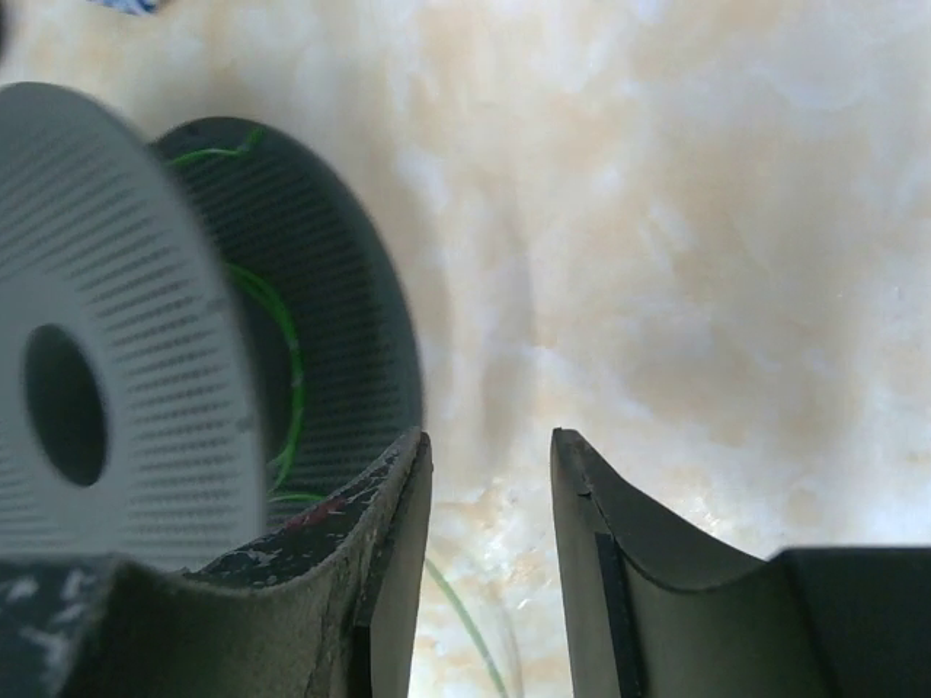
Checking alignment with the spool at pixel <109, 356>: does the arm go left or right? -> left
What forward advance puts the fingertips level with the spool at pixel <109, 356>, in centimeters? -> 3.6 centimetres
